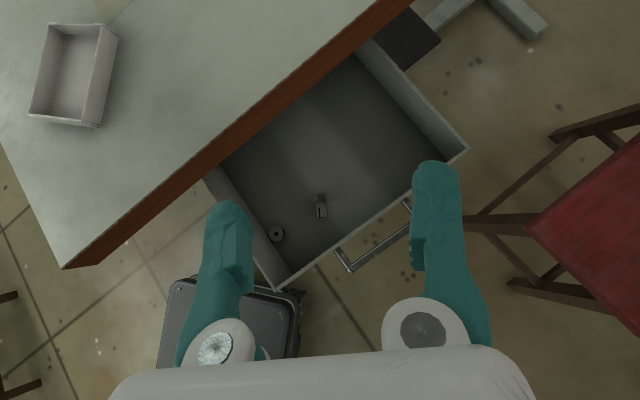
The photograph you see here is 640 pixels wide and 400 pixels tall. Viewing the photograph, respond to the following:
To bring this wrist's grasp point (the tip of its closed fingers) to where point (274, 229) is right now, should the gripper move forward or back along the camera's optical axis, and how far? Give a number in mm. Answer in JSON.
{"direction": "forward", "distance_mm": 255}

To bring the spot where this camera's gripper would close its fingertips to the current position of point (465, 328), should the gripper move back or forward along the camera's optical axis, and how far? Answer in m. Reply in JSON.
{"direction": "back", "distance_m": 0.063}

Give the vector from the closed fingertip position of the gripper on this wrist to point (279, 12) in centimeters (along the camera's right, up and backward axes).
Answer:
(-4.3, 18.8, -15.1)

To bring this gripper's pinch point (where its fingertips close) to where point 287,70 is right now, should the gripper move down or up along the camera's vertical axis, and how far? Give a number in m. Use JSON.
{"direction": "up", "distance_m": 0.127}

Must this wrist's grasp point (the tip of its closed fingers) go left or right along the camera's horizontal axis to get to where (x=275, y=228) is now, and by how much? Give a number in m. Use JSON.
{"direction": "left", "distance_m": 0.064}

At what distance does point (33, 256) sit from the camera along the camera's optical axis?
4.256ft

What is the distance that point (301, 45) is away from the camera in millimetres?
267

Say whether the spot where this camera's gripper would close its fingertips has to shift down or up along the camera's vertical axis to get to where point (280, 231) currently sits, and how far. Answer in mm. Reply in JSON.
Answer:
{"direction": "down", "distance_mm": 43}

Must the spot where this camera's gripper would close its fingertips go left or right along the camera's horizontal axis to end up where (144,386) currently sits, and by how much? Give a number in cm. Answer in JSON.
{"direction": "left", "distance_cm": 3.5}

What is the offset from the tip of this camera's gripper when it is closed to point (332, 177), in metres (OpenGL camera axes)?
(0.014, 0.031, -0.253)

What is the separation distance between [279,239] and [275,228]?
0.02 m

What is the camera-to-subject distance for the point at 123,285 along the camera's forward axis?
1181mm

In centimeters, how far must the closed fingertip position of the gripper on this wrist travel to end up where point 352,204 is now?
24.7

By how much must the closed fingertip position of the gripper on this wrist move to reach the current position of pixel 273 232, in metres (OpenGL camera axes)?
(-0.067, -0.044, -0.254)

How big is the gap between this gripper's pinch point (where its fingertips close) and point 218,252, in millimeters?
50

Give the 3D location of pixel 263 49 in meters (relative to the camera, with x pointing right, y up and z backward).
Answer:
(-0.057, 0.151, -0.275)

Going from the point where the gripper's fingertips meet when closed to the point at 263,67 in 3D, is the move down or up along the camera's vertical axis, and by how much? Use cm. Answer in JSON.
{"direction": "up", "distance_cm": 13.2}

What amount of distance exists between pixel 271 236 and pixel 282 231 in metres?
0.02

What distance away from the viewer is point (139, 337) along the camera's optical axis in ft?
3.75

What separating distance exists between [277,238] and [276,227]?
0.01 metres
